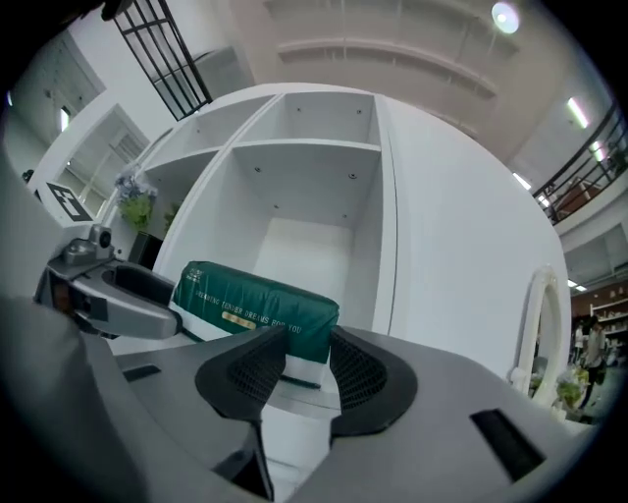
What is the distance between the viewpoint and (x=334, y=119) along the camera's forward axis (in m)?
0.378

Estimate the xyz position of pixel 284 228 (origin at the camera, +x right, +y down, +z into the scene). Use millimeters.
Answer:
(-87, -64, 425)

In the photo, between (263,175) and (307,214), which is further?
(307,214)

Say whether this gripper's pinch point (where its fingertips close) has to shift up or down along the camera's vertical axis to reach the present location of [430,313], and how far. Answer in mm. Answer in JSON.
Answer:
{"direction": "down", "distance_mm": 90}

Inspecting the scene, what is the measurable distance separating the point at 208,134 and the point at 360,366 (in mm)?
860

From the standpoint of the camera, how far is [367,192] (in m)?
0.261

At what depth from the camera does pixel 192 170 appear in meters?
0.292

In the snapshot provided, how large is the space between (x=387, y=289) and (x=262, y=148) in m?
0.276

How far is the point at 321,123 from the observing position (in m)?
0.399

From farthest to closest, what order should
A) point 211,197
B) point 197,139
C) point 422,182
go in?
point 197,139 → point 422,182 → point 211,197

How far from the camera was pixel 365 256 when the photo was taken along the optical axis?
20.1 cm

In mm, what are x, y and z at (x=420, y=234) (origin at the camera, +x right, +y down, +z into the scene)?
(274, -41, 333)

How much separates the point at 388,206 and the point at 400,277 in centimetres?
7.5

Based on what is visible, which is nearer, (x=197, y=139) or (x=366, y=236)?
(x=366, y=236)

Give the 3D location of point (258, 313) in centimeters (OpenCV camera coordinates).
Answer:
(-4.4, 5.1, 10.9)

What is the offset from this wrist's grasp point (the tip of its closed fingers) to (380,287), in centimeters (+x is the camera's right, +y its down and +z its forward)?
(6.4, -2.1, 1.2)

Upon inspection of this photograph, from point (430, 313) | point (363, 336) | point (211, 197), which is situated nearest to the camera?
point (363, 336)

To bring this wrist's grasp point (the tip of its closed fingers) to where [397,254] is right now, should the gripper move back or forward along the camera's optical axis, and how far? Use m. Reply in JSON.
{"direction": "forward", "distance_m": 0.020}

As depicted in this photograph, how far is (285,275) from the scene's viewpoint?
1.243ft

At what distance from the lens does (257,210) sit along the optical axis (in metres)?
0.358

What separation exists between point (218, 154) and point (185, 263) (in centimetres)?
20.5

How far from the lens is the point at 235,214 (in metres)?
0.280

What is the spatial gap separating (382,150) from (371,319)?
217 millimetres

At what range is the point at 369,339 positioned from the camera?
0.258 ft

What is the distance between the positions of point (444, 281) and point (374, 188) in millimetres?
288

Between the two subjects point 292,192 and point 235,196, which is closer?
point 235,196

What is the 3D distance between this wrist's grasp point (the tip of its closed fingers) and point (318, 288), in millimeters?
256
